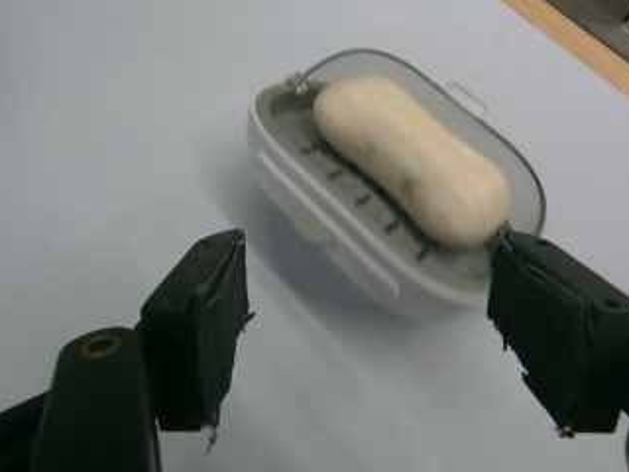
Operator: Who's farther from the camera here, the spot at pixel (600, 63) or the spot at pixel (311, 453)?
Robot: spot at pixel (600, 63)
Operator: Depth comparison between the spot at pixel (248, 388) and the spot at pixel (8, 443): which is farther?
Robot: spot at pixel (248, 388)
Operator: Give the depth of the spot at pixel (348, 290) relative to the camera. [centimetres] Just the number.
Robot: 20.0
Operator: From the camera's point of view, is the spot at pixel (362, 42) more than 40 cm away? (Y/N)
Robot: N.
